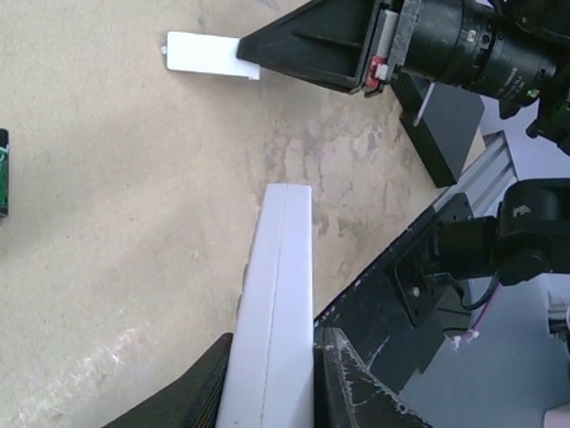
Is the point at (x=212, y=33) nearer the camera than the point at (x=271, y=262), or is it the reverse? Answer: The point at (x=271, y=262)
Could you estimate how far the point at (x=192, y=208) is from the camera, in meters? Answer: 0.361 metres
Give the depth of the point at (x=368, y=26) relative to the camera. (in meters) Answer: 0.348 metres
